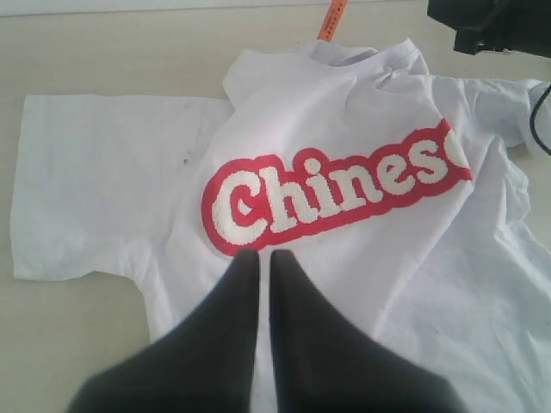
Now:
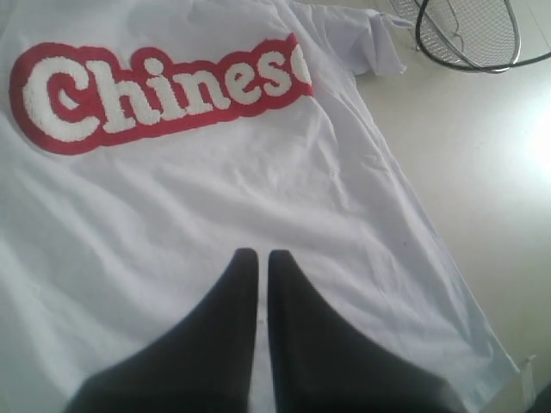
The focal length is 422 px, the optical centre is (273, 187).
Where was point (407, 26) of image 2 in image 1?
out of view
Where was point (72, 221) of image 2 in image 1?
hidden
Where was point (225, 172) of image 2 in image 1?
[379, 268]
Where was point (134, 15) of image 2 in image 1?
[296, 121]
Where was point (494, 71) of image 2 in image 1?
out of view
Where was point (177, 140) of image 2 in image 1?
[334, 237]
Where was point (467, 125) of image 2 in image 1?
out of view
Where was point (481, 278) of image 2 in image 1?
out of view
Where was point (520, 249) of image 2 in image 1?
out of view
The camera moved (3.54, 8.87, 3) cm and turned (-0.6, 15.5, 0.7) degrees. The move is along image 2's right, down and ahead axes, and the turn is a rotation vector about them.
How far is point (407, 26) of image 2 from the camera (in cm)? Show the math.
Same point in image 1: out of view, so can't triangulate
Depth: about 58.6 cm
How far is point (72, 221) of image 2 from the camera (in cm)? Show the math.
Same point in image 1: hidden, so can't triangulate
Depth: about 34.1 cm
